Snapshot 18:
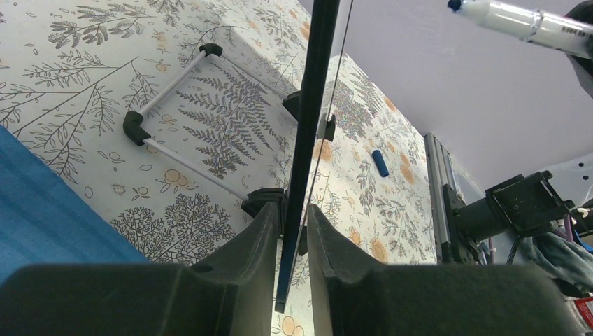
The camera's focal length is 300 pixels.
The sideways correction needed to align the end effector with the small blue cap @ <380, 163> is 0.126 metres to the right.
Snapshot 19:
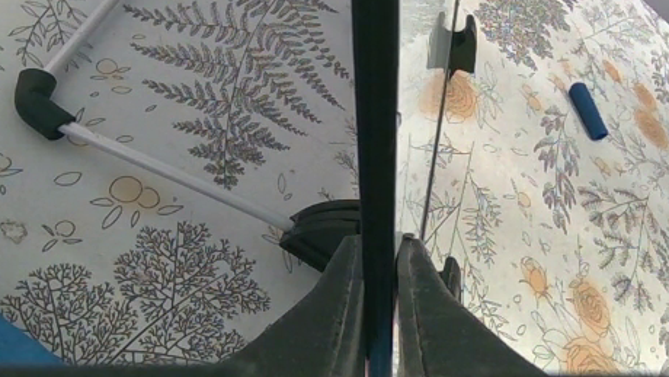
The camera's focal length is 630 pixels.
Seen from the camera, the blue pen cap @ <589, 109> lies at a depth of 0.441 metres.
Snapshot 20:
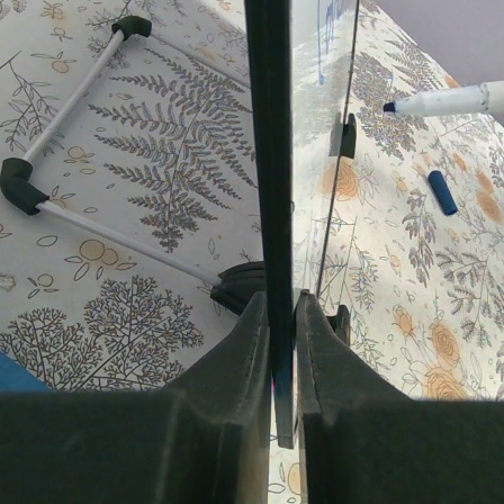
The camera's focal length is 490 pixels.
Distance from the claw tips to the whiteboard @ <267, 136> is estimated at 0.079 metres.
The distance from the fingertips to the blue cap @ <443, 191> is 0.322 metres.
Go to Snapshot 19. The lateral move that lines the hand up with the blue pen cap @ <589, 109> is 0.139 metres to the right.
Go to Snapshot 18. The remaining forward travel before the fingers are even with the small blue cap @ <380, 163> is 0.221 metres.
